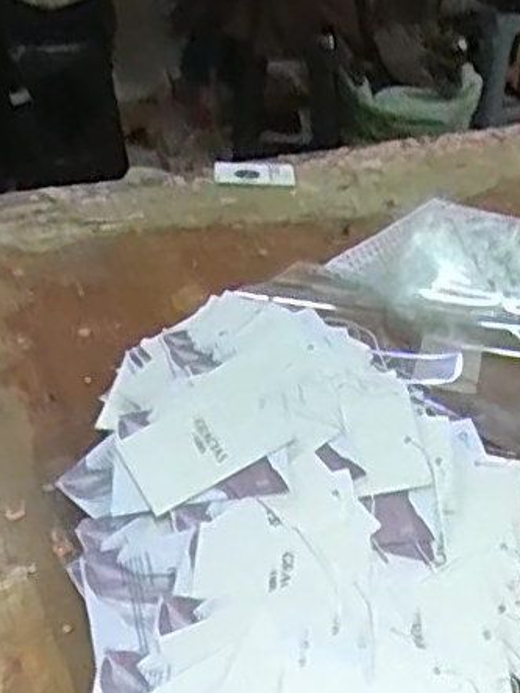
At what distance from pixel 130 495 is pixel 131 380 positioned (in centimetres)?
12.9

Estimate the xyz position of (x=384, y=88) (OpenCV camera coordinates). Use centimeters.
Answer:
(38.4, -79.0, 276.2)

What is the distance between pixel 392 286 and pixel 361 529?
36.3cm

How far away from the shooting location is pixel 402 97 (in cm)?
284.8

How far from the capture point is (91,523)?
501 millimetres

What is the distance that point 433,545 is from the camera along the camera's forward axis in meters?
0.465

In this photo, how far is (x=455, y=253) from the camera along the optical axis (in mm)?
781

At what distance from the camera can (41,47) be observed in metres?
2.325

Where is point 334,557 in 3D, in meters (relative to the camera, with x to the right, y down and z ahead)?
(0.039, 0.111, 0.459)

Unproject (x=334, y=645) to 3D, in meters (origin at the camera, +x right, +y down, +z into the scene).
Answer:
(0.036, 0.146, 0.424)

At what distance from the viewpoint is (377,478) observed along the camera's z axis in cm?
48.8

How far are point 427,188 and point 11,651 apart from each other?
2.374 feet

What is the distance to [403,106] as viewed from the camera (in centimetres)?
285.0

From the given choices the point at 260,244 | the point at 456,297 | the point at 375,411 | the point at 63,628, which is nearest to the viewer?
the point at 63,628

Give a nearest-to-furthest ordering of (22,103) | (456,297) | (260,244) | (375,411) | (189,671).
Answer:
(189,671), (375,411), (456,297), (260,244), (22,103)

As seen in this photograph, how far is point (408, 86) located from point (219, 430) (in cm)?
247.5

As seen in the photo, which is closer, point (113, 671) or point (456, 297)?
point (113, 671)

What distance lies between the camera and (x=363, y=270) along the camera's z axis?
0.825 metres

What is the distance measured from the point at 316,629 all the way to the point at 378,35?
2606 millimetres

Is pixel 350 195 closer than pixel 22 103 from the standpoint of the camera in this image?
Yes

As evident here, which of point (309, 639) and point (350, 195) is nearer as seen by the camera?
point (309, 639)

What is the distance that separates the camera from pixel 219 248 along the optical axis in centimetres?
88.6

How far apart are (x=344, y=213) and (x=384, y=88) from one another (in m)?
1.939
